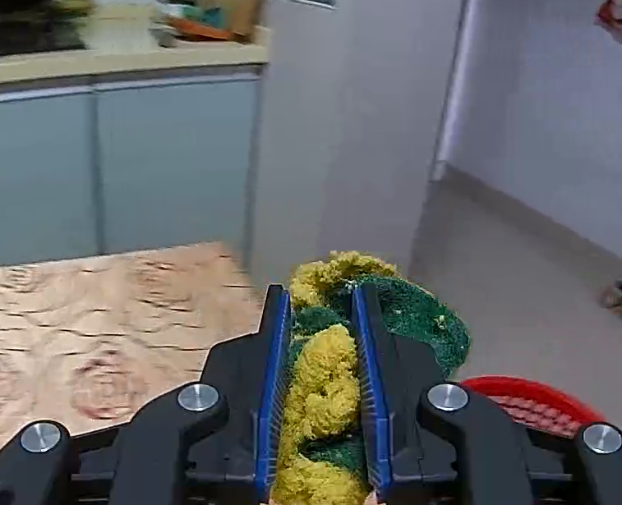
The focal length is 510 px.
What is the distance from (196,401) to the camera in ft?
0.256

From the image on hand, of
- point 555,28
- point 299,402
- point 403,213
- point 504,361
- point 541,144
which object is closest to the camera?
point 299,402

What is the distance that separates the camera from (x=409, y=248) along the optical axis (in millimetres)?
1258

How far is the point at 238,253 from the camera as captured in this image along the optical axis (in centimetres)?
131.5

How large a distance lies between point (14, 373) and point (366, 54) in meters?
0.781

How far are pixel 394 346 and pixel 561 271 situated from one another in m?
2.039

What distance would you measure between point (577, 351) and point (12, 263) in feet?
5.287

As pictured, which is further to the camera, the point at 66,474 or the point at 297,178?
the point at 297,178

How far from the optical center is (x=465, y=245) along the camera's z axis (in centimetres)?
197.7

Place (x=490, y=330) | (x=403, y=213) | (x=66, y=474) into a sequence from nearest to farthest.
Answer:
(x=66, y=474)
(x=403, y=213)
(x=490, y=330)

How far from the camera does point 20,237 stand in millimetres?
955

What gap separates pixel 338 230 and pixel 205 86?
0.420 metres

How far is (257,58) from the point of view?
1.044 meters

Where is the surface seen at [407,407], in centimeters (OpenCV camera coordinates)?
(1.6, 2.6, 8.0)

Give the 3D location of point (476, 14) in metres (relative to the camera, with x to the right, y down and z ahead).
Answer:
(0.787, -1.096, 2.094)

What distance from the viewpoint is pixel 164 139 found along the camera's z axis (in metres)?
1.033

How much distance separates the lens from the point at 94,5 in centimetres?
125.2

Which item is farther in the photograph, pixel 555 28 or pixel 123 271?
pixel 555 28

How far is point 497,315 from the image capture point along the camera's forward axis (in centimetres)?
160.4

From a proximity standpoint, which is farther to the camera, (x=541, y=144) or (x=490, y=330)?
(x=541, y=144)

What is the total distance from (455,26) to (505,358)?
0.969 meters

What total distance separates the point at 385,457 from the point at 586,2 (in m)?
2.149

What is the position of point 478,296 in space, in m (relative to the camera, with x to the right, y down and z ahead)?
(0.578, 0.165, 1.694)
